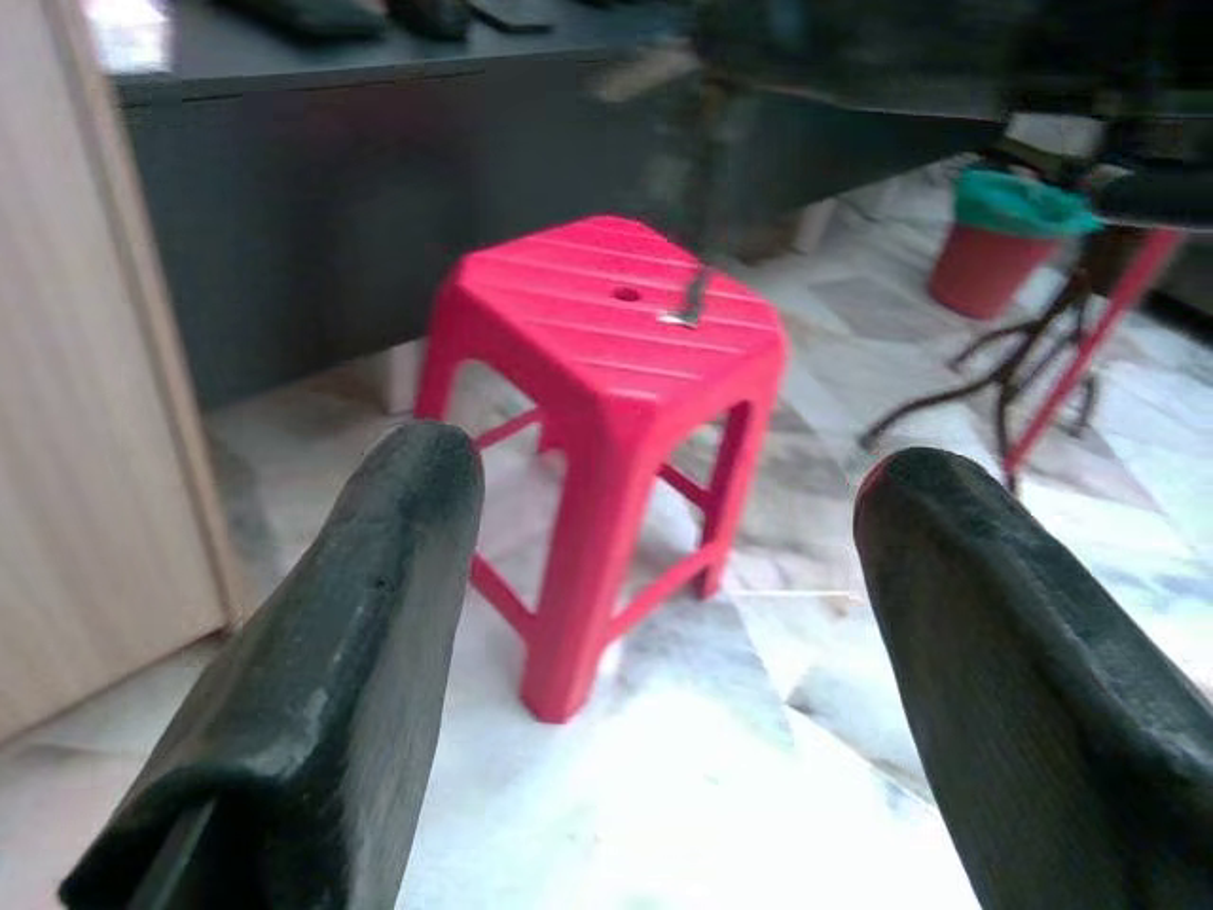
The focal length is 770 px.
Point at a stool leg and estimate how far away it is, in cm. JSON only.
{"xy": [603, 497], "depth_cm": 68.0}
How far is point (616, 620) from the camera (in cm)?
85.7
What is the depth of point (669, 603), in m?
1.045
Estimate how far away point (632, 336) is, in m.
0.701
